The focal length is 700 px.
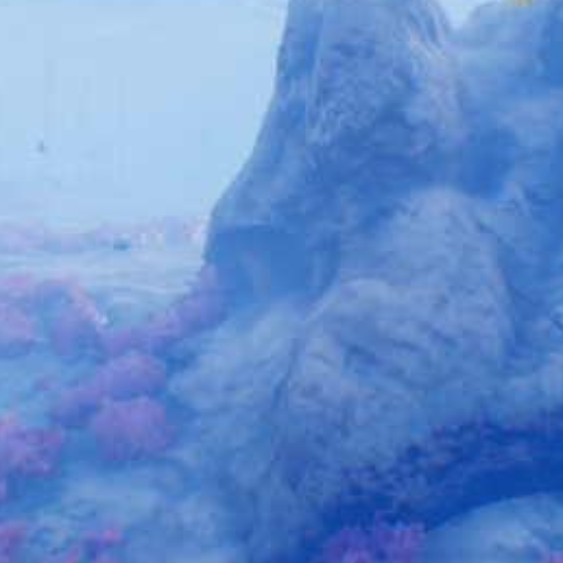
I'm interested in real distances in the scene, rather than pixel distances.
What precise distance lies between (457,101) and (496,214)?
1.99 m

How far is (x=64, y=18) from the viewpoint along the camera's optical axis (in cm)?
5291

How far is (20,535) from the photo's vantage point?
30.2ft

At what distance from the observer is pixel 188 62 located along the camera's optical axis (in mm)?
76950

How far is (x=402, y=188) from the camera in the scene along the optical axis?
34.1 ft

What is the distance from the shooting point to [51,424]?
10.8 m

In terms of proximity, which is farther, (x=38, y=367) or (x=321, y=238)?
(x=38, y=367)

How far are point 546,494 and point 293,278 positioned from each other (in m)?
5.19

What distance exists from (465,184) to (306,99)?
3045mm

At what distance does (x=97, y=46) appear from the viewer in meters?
68.2

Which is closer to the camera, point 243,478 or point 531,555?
point 531,555

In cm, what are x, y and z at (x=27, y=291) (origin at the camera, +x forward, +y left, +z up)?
(1490, 525, -8)

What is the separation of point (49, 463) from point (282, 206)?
210 inches

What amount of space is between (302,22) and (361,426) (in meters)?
7.23

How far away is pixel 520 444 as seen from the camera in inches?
346

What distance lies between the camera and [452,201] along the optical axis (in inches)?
390

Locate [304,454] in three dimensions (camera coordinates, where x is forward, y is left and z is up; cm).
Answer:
(873, -30, -199)

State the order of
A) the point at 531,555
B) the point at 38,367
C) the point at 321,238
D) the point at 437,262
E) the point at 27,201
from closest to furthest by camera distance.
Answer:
the point at 531,555 → the point at 437,262 → the point at 321,238 → the point at 38,367 → the point at 27,201

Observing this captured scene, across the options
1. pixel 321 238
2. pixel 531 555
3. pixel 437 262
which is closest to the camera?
pixel 531 555

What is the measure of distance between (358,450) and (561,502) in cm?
267

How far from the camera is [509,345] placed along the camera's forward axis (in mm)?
9274

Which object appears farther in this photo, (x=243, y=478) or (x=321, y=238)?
(x=321, y=238)

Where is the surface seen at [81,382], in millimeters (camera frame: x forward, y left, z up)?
(11749, 3190, -1526)
